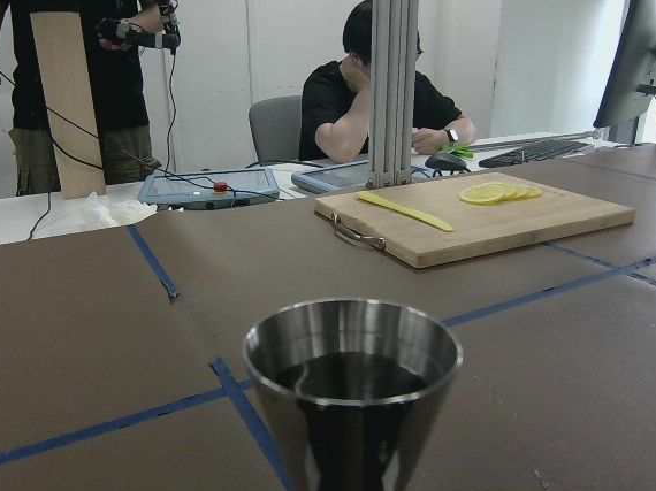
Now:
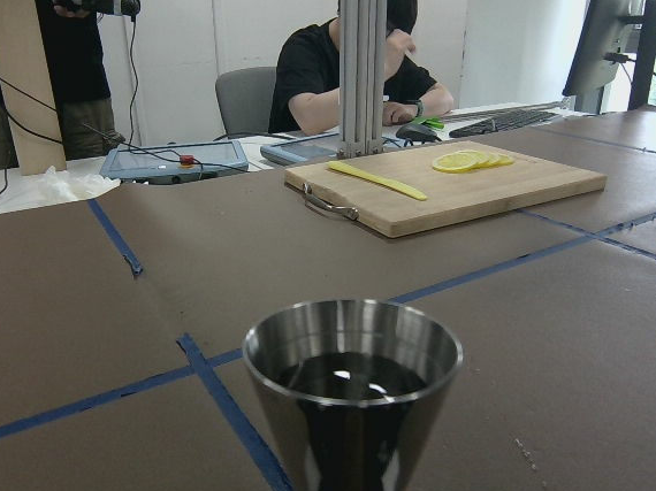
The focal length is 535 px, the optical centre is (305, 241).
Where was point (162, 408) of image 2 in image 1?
[196, 428]
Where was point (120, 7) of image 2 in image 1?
[161, 41]
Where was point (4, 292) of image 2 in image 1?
[50, 313]
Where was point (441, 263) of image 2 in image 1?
[466, 295]
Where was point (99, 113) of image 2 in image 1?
[137, 140]
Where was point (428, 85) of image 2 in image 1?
[454, 115]
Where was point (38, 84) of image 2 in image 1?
[82, 112]
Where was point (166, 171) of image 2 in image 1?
[200, 198]
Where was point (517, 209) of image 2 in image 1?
[543, 242]
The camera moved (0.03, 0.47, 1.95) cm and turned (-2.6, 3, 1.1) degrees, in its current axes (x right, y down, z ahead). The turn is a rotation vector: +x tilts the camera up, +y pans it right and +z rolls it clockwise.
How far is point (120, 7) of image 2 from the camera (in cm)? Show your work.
Same point in image 1: (161, 41)
Lens distortion: small
With the camera's turn undone = (161, 41) rotated by (2.6, -3, -1.1) degrees = (123, 13)
Parallax in y = 13 - 7 = 6 px, too small to triangulate
Depth by eye: about 120.8 cm
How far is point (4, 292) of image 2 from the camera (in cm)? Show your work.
Same point in image 1: (50, 313)
Lens distortion: small
With the camera's turn undone = (50, 313) rotated by (2.6, -3, -1.1) degrees = (17, 295)
Parallax in x = 17 - 4 = 13 px
Pixels from centre = 17 - 305 = -288 px
Depth = (focal length * move right - pixels from centre * move ahead) / parallax = (535 * 0.03 - (-288) * 1.95) / 13 = (16.05 - (-561.6)) / 13 = 577.65 / 13 = 44.4 cm
